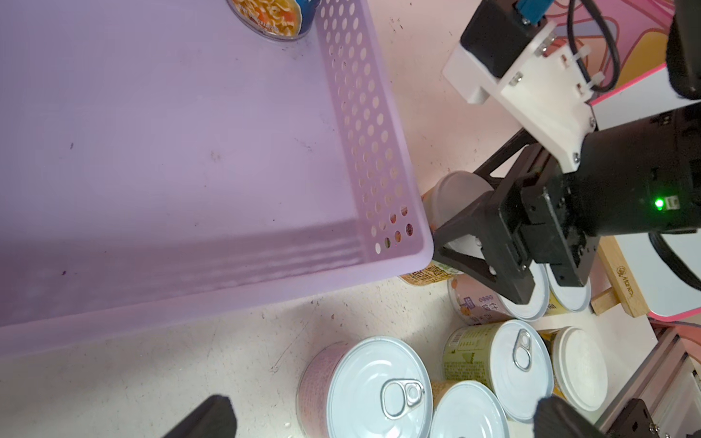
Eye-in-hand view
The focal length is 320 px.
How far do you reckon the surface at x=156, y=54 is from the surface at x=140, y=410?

Approximately 23.7 centimeters.

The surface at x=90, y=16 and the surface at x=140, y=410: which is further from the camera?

I think the surface at x=90, y=16.

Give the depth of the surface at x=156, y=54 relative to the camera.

Maybe 27.2 centimeters.

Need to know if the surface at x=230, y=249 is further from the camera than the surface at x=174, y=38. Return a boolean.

False

